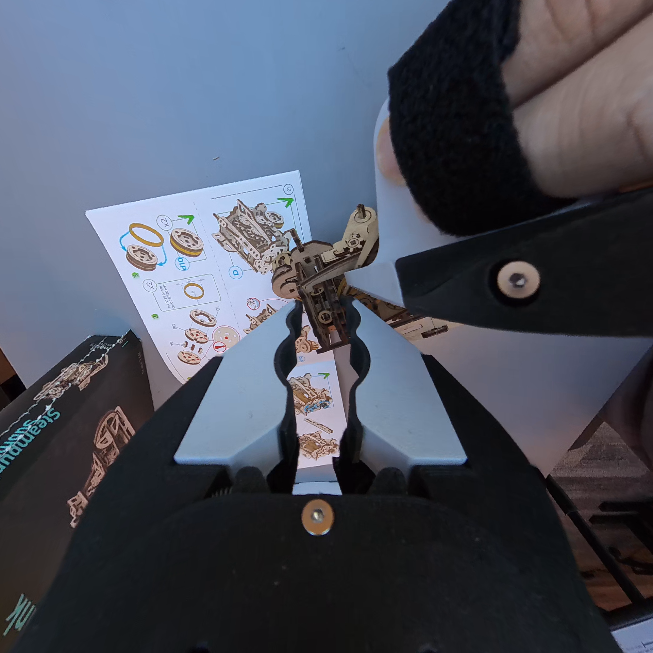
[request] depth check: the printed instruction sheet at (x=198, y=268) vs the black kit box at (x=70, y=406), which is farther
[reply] The printed instruction sheet.
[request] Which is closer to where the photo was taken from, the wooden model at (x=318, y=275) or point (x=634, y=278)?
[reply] Point (x=634, y=278).
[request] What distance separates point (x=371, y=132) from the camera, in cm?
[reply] 16.5 centimetres.
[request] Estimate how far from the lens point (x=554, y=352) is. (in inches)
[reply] 10.2 inches.
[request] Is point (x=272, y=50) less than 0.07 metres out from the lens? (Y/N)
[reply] N.
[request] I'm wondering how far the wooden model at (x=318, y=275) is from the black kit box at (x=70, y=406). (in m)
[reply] 0.162 metres.
